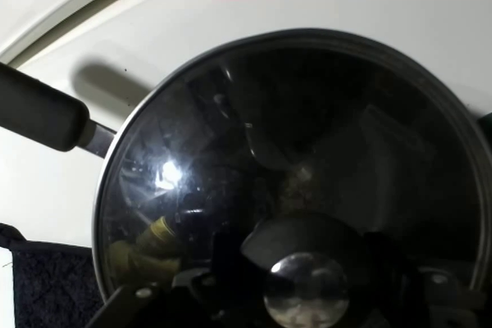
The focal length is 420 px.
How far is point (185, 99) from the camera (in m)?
0.185
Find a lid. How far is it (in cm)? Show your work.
Position in the image: (302, 122)
Edges: (105, 164), (490, 156)
Apparent span = √((490 − 105)² + (164 − 156)²) = 385 px
Real span ≈ 16.8 cm
Distance from the camera = focal length × real span / apparent span = 420 × 16.8 / 385 = 18.3 cm
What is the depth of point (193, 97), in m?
0.185
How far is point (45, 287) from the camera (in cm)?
33.3
